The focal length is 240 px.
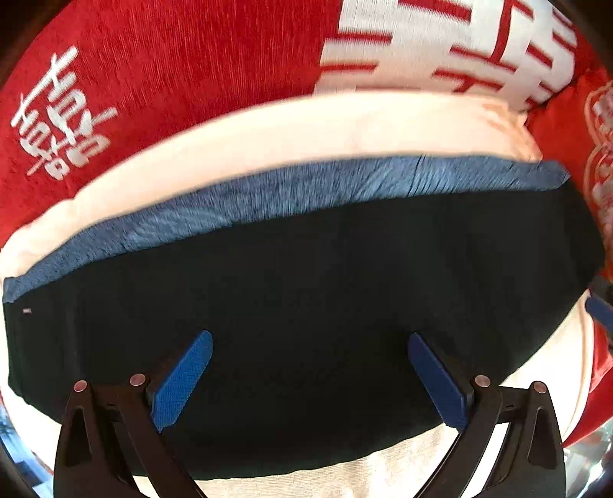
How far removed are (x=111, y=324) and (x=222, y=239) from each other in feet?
0.381

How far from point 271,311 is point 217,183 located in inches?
3.43

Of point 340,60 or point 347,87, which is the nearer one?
point 340,60

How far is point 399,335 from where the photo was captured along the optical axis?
122 millimetres

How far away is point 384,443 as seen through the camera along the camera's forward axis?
0.334ft

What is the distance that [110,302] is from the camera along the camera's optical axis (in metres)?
0.134

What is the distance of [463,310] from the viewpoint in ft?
0.405

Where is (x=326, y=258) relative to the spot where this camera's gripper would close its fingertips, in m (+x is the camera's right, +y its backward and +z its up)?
(0.011, -0.005, 0.038)

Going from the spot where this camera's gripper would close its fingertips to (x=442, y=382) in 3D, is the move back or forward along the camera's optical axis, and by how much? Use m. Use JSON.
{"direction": "back", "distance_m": 0.059}

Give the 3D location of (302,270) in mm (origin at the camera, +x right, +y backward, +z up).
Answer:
(-4, -134, -4)

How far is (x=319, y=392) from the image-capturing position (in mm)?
114

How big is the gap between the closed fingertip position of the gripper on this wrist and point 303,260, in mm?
37

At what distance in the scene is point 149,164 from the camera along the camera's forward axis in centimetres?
17.9

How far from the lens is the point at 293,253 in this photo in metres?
0.137

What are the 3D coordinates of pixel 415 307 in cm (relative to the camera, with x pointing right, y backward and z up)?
(6.2, -12.6, -2.6)

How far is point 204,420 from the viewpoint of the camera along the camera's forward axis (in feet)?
0.361

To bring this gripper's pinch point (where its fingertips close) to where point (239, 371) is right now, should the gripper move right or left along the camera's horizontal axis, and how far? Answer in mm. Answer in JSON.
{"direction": "left", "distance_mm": 39}

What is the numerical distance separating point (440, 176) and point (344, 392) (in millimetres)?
152

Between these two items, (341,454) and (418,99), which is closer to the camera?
(341,454)

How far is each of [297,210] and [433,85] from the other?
0.751ft

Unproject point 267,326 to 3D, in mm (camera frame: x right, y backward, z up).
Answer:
(-23, -127, -35)

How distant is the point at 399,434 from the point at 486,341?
3.15 inches

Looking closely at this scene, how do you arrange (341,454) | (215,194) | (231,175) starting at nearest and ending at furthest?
(341,454) → (215,194) → (231,175)

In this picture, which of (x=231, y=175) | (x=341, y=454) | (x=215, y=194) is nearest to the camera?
(x=341, y=454)

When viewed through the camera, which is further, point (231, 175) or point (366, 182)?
point (231, 175)

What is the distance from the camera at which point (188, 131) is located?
0.182m

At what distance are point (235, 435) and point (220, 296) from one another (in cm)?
8.5
